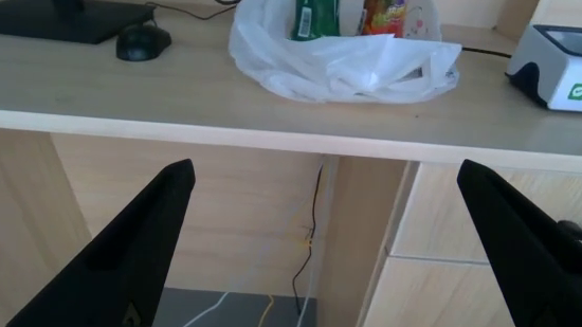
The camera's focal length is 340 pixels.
Operator: x, y, z in cm of the black mouse relative to the camera (x right, y down, z forward)?
Robot: (-19.4, -17.6, 42.0)
Operator: With axes x right, y down, z forward, give the vector in cm that goes from the camera to the green bottle.
Robot: (1.8, -20.5, 44.1)
